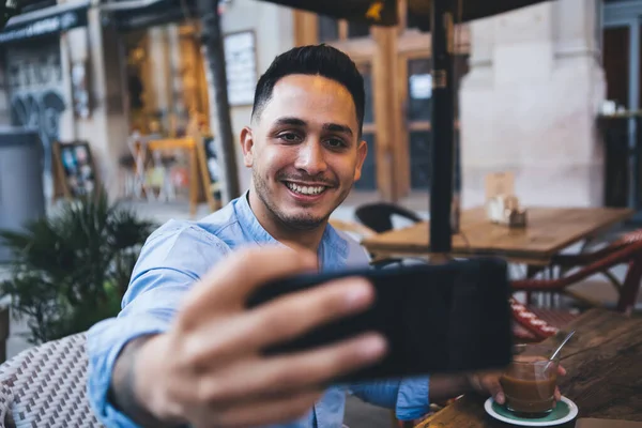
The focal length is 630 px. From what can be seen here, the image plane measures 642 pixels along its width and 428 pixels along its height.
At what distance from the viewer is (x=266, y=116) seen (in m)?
1.44

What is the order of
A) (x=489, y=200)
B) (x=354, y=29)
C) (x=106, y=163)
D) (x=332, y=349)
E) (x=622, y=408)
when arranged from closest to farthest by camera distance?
(x=332, y=349)
(x=622, y=408)
(x=489, y=200)
(x=354, y=29)
(x=106, y=163)

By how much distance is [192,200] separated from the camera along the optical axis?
372 inches

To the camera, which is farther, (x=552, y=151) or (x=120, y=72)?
(x=120, y=72)

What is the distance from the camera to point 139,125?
12.2 m

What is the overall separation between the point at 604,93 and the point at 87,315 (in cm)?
589

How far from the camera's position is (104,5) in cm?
1072

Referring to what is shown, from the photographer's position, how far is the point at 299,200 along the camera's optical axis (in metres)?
1.47

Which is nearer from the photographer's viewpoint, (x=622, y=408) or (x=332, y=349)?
(x=332, y=349)

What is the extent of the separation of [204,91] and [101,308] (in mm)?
9639

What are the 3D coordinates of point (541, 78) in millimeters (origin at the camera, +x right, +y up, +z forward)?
(2298, 1407, 6551)

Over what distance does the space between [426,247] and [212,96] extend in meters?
1.51

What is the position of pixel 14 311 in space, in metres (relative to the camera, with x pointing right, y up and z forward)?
(-1.54, -0.49, 3.16)

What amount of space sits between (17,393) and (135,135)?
10559 mm

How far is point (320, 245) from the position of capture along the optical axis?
1714 millimetres

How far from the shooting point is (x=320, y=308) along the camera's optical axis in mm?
493

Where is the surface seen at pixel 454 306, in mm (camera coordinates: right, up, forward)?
(137, -95, 649)

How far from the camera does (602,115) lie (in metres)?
6.47

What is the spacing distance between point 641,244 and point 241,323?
319 cm

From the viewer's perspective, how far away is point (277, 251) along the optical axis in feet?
1.69

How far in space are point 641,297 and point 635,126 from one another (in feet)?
8.61

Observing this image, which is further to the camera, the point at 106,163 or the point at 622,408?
the point at 106,163

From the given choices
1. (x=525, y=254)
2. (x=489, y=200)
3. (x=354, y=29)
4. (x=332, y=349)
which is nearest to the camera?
(x=332, y=349)
